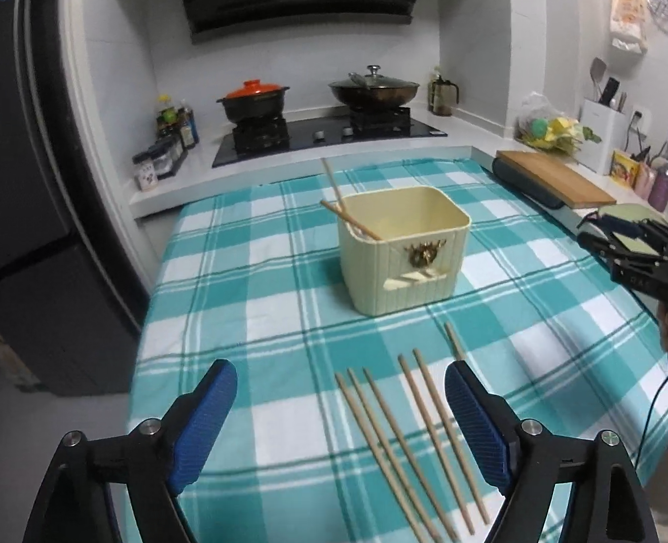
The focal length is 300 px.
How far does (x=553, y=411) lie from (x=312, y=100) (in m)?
1.32

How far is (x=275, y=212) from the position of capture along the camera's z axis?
0.66 metres

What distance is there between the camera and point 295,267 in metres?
0.51

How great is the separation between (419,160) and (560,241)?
460 mm

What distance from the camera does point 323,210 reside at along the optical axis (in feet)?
2.12

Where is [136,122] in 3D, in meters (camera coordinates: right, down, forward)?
(-0.639, -0.490, 0.751)

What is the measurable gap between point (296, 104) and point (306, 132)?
304mm

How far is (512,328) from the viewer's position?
1.218 feet

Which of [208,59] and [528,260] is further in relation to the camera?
[208,59]

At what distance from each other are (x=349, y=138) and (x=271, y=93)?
29.0 cm

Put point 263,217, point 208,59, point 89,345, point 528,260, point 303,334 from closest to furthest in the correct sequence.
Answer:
point 303,334
point 528,260
point 263,217
point 89,345
point 208,59

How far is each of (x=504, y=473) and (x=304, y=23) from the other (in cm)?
136.7

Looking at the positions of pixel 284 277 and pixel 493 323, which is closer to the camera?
pixel 493 323

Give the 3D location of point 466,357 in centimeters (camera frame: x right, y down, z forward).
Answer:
(16.5, 10.6, 34.4)

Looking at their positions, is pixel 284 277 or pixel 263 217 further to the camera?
pixel 263 217

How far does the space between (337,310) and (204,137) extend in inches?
43.74

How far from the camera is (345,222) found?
1.234ft

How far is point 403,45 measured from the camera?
105.4 centimetres

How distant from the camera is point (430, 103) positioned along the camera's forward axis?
1.21 m

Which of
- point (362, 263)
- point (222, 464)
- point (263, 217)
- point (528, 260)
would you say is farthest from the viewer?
point (263, 217)

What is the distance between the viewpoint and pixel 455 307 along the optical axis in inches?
16.17

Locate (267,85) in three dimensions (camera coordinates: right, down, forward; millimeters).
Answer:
(-221, -615, 855)

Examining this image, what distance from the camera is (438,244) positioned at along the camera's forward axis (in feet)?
1.16
